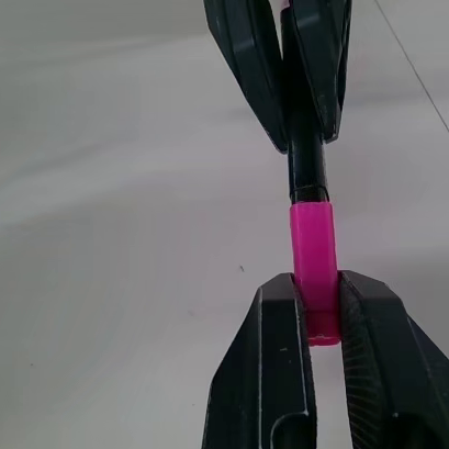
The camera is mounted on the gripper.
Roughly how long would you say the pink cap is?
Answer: 0.032 m.
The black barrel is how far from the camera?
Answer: 0.106 m.
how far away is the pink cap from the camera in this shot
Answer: 0.096 m.
